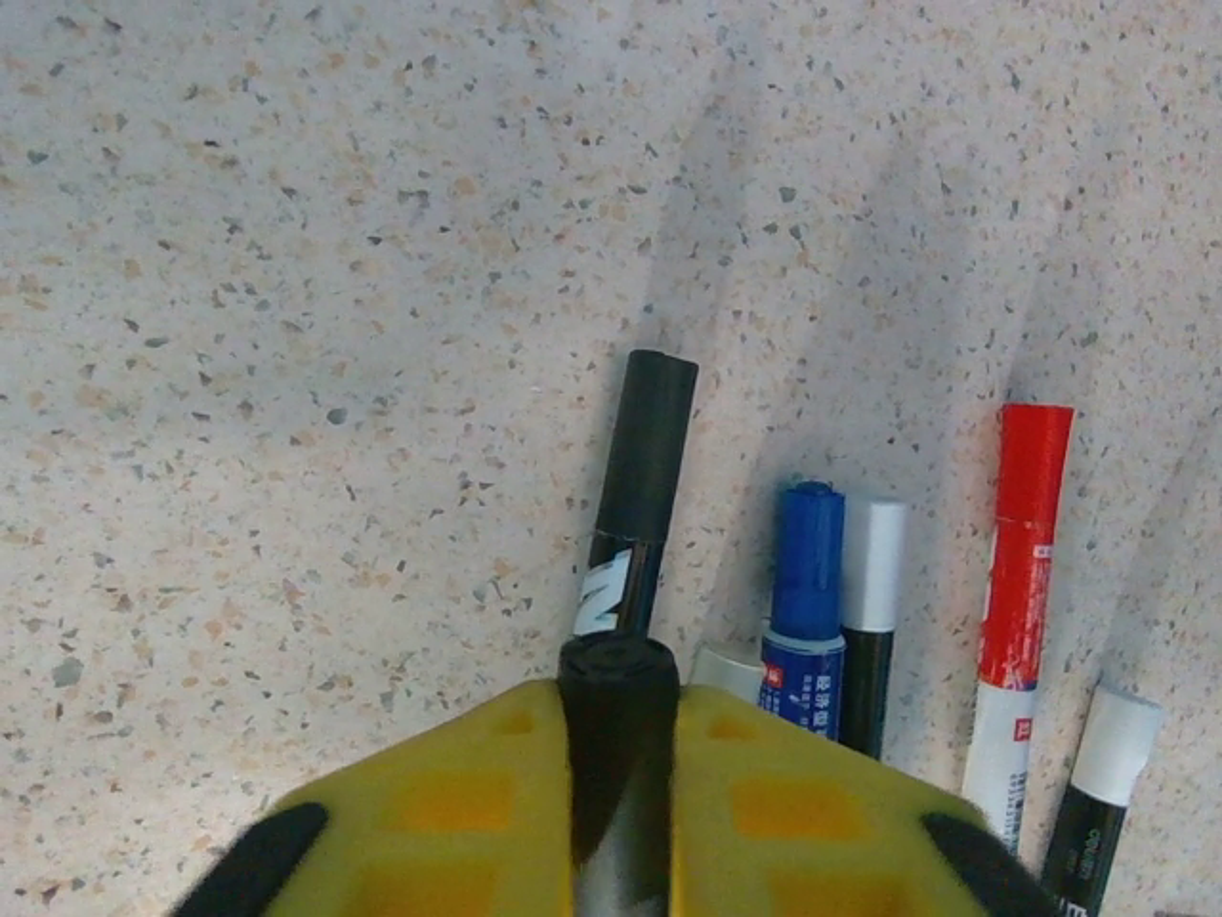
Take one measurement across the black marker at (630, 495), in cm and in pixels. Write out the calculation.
Physical span ≈ 1.4 cm
Endpoints: (603, 490), (672, 504)
Span in the image = sqrt((672 - 603)^2 + (504 - 490)^2) = 70 px
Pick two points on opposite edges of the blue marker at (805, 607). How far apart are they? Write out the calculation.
Physical span ≈ 1.5 cm
Endpoints: (771, 605), (840, 611)
Span in the image = sqrt((840 - 771)^2 + (611 - 605)^2) = 69 px
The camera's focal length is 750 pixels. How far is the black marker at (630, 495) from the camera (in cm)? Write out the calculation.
Depth = focal length * physical span / span in the image = 750 * 1.4 / 70 = 15.0 cm
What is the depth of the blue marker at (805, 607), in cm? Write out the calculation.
Depth = focal length * physical span / span in the image = 750 * 1.5 / 69 = 16.3 cm
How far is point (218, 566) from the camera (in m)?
0.134
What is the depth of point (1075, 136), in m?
0.202
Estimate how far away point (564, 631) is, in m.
0.161
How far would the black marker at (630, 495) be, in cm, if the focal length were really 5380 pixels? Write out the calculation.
Depth = focal length * physical span / span in the image = 5380 * 1.4 / 70 = 107.6 cm
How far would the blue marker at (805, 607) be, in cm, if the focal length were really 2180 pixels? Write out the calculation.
Depth = focal length * physical span / span in the image = 2180 * 1.5 / 69 = 47.4 cm
